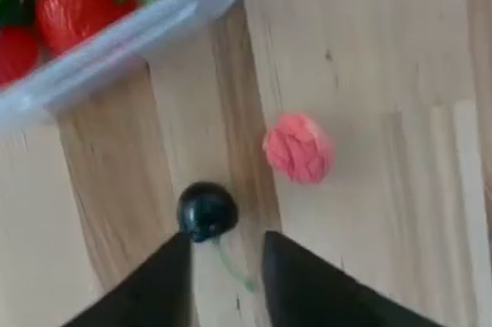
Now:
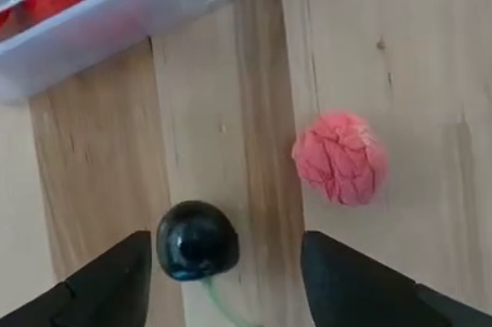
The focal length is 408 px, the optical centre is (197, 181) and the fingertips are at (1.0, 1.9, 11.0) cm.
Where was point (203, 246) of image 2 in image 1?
[211, 215]
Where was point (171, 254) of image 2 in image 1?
[187, 225]
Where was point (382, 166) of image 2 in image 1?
[327, 154]
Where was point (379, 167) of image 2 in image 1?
[326, 155]
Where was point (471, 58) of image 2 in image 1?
[399, 60]
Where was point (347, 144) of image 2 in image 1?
[301, 139]
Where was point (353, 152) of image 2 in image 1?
[305, 145]
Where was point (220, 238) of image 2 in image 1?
[223, 208]
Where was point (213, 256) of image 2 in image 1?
[218, 221]
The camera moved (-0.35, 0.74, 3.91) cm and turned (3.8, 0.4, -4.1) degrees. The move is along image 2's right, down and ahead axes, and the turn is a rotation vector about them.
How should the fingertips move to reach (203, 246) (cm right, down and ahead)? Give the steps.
In image 1: (211, 215)
Lens distortion: small
Corrected for the turn = (211, 215) rotated by (-3.8, -0.4, 4.1) degrees = (205, 243)
Disparity in y = 243 - 246 = -3 px, too small to triangulate
Estimated depth ≈ 12.3 cm
Right of the camera = (x - centre x) * depth / focal length = (203 - 197) * 12.3 / 408 = 0.2 cm
Down from the camera = (y - centre y) * depth / focal length = (246 - 181) * 12.3 / 408 = 2.0 cm
From the fingertips = (right, down, depth) - fingertips = (0.2, 2.0, 12.3) - (1.0, 1.9, 11.0) = (-0.8, 0.1, 1.3) cm
Between the fingers? maybe
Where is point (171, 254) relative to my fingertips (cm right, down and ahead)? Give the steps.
In image 1: (187, 225)
Lens distortion: small
Corrected for the turn = (187, 225) rotated by (-3.8, -0.4, 4.1) degrees = (180, 252)
Disparity in x = 180 - 171 = 9 px, too small to triangulate
Estimated depth ≈ 12.4 cm
Right of the camera = (x - centre x) * depth / focal length = (171 - 197) * 12.4 / 408 = -0.8 cm
Down from the camera = (y - centre y) * depth / focal length = (254 - 181) * 12.4 / 408 = 2.2 cm
From the fingertips = (right, down, depth) - fingertips = (-0.8, 2.2, 12.4) - (1.0, 1.9, 11.0) = (-1.8, 0.3, 1.4) cm
Between the fingers? maybe
